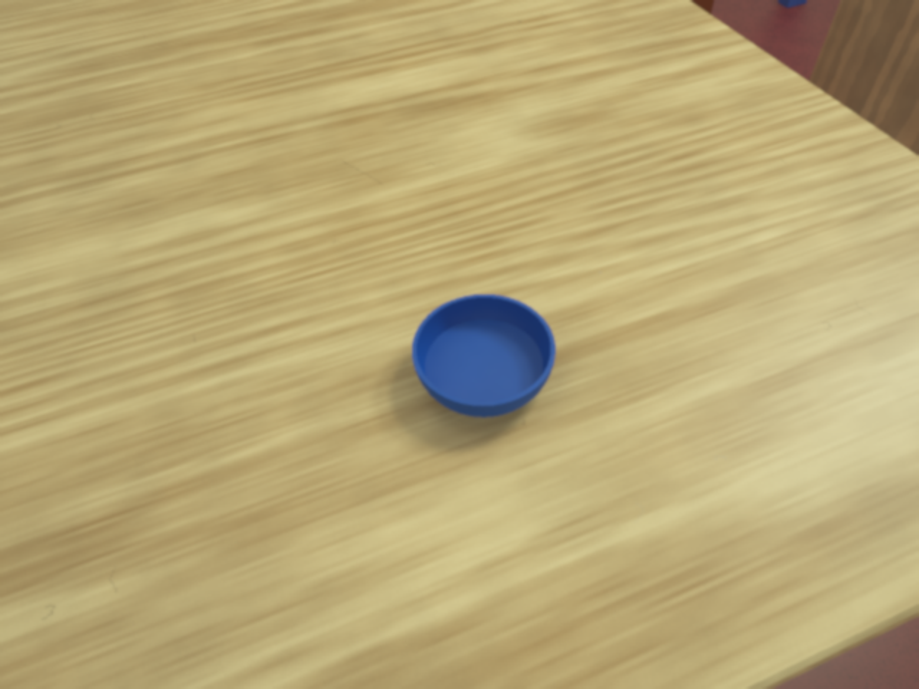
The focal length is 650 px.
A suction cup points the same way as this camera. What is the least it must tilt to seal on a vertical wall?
51 deg
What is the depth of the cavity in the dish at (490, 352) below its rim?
0.013 meters
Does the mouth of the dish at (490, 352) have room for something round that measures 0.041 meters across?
Yes
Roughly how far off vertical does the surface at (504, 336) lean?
90 deg
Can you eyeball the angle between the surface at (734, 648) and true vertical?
90 deg
